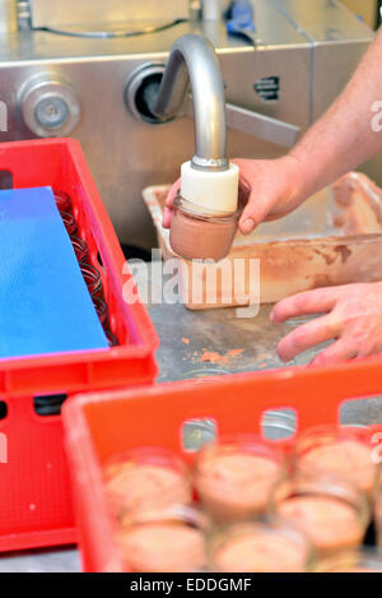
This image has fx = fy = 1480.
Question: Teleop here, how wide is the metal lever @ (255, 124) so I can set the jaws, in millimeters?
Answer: approx. 31 mm

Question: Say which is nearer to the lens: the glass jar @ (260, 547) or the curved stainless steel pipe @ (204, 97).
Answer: the glass jar

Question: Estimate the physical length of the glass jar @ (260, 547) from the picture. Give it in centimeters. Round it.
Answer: approx. 9 cm

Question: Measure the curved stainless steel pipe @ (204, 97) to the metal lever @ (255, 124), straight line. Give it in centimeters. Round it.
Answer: approx. 55 cm

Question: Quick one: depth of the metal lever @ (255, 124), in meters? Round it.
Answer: approx. 2.03 m

